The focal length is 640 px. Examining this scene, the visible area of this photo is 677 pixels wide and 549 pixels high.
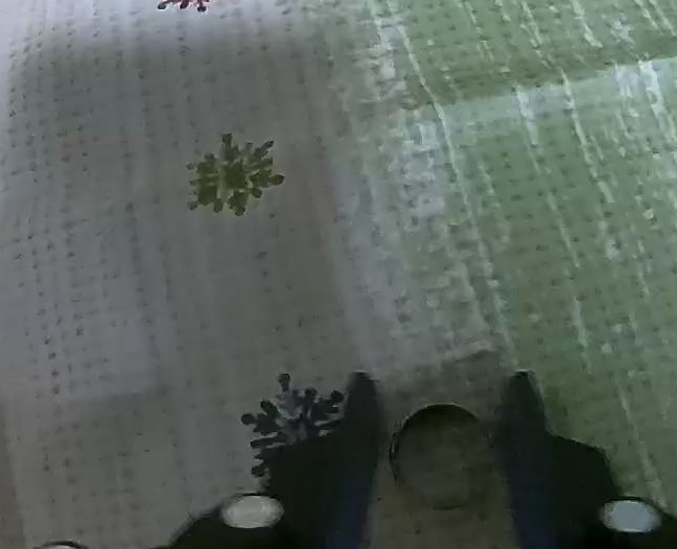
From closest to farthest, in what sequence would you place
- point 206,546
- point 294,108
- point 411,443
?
point 206,546 < point 411,443 < point 294,108

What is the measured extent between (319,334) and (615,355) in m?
0.063

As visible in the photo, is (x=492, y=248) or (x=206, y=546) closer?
(x=206, y=546)

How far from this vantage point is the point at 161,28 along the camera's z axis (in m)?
0.154

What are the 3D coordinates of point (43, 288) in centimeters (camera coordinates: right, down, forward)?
(-6.8, 0.4, 13.6)

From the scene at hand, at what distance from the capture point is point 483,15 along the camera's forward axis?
15.2 centimetres

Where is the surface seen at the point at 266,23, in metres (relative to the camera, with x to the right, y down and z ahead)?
(-0.019, -0.063, 0.153)

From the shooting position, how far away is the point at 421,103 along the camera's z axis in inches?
5.72

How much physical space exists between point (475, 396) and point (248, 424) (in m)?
0.046

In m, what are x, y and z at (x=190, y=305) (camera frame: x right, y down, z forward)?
(-0.031, 0.007, 0.134)

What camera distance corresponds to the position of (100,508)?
12.2 cm

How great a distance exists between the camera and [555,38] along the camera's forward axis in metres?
0.150

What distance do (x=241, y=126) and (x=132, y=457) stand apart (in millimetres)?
77

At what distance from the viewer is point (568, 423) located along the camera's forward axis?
0.407 feet

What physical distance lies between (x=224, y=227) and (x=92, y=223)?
32mm

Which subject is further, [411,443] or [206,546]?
[411,443]

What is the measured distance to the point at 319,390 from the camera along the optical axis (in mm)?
128

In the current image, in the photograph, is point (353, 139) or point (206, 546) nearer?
point (206, 546)

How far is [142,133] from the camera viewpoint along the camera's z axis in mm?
146

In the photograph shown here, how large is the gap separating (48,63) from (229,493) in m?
0.117

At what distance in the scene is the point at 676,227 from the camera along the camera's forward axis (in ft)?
0.443

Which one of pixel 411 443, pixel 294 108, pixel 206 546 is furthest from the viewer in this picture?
pixel 294 108

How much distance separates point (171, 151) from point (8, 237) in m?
0.045
